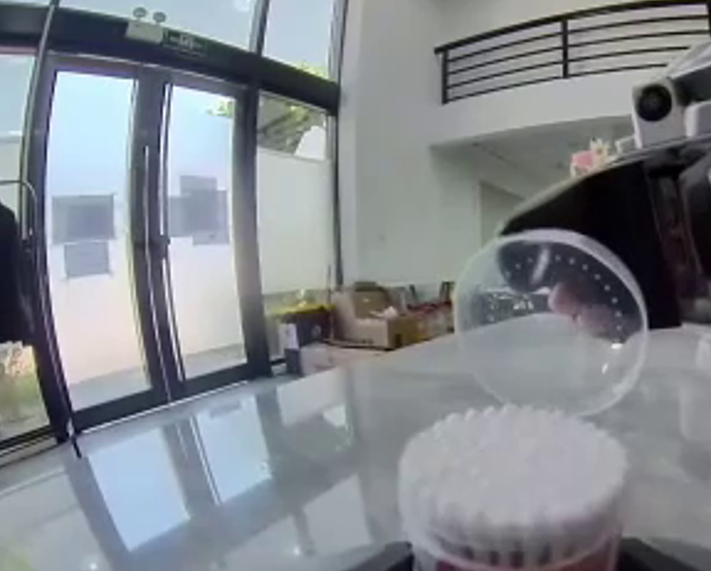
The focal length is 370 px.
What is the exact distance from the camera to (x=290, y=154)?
337.2cm

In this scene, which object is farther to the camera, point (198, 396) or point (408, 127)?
point (408, 127)

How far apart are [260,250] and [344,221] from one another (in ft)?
2.862

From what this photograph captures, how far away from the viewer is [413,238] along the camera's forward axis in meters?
4.094

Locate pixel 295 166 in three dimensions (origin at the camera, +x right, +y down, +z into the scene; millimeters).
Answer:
(-541, -1021, 3416)

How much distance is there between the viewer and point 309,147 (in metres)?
3.513

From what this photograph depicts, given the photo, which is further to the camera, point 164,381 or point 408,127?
point 408,127

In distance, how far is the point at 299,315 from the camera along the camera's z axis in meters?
3.064

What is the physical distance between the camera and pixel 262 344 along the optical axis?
3136 millimetres

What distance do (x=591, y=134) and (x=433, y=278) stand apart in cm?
238.7

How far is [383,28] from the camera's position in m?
3.643

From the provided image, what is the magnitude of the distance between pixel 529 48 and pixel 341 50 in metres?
1.839

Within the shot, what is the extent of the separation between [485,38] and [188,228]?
136.01 inches

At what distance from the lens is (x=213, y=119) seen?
9.379 ft

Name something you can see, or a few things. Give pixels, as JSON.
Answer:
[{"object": "clear round lid", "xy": [551, 320]}]

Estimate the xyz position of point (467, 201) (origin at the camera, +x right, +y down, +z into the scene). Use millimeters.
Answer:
(1389, -1123, 4754)

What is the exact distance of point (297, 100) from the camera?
330.9cm
